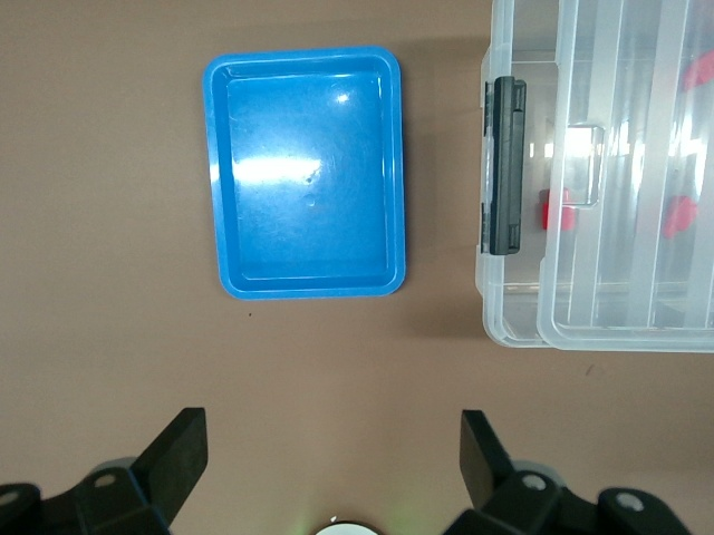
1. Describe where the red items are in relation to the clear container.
The red items are inside the clear container, seen through its plastic.
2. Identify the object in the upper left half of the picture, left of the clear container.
It is a shallow, rectangular blue plastic tray.
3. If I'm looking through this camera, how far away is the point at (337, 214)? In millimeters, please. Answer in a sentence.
The camera is 623 millimetres from the point at (337, 214).
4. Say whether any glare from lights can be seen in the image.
Yes, bright light reflections show on the shiny plastic surfaces.
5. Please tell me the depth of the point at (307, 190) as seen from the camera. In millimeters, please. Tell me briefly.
Around 618 millimetres.
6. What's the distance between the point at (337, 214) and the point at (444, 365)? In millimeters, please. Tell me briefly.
approx 277 millimetres
